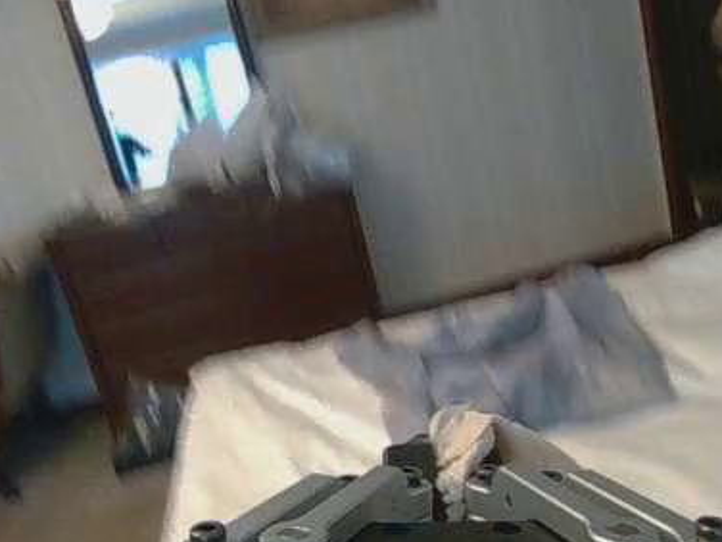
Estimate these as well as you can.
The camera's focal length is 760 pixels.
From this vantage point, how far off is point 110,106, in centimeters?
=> I'd estimate 320.2 cm.
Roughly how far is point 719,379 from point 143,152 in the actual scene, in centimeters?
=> Just about 271.1 cm.
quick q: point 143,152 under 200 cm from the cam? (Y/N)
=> N
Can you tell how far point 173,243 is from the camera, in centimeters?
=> It's 290.3 cm away.
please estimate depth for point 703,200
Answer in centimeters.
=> Looks like 238.7 cm.
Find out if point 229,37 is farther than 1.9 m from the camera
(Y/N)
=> Y
